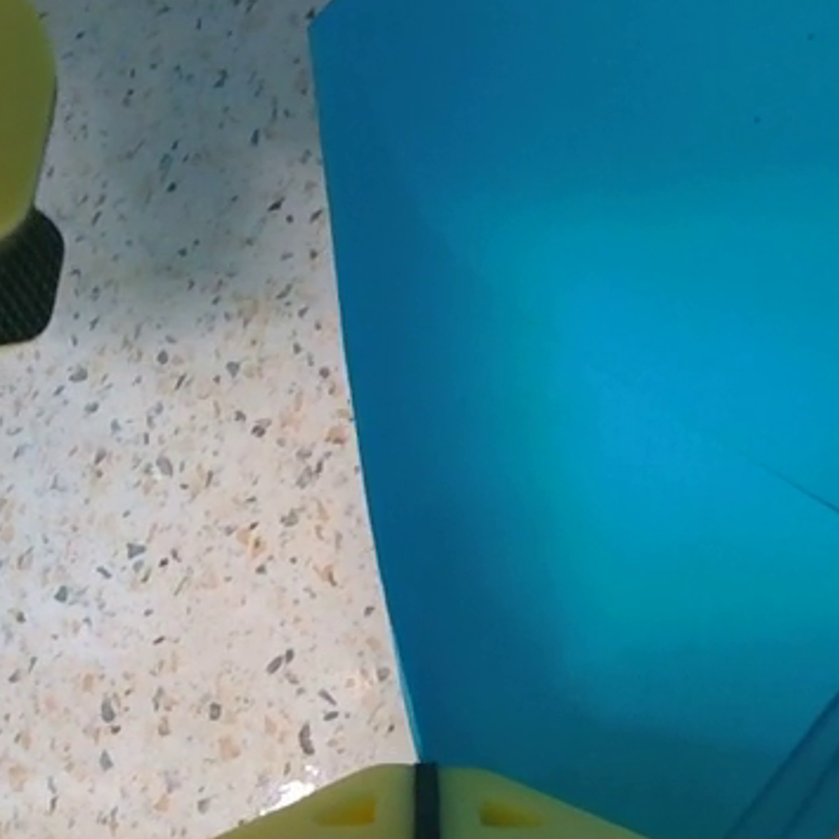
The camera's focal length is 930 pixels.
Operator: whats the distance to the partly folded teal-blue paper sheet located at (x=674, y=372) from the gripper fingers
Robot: Estimated at 56 mm.
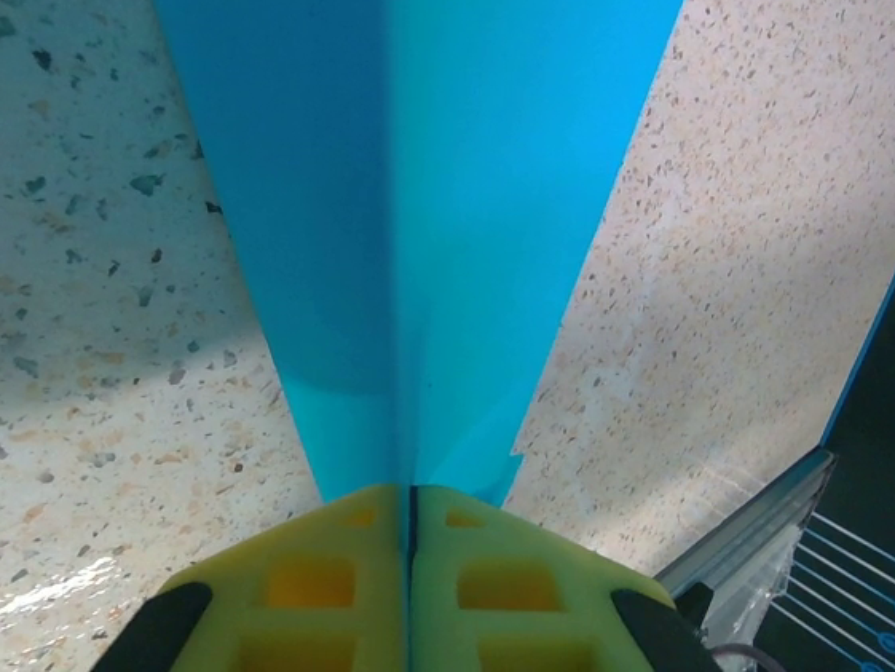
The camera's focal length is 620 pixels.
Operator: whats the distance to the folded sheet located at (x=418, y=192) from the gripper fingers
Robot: Estimated at 65 mm.
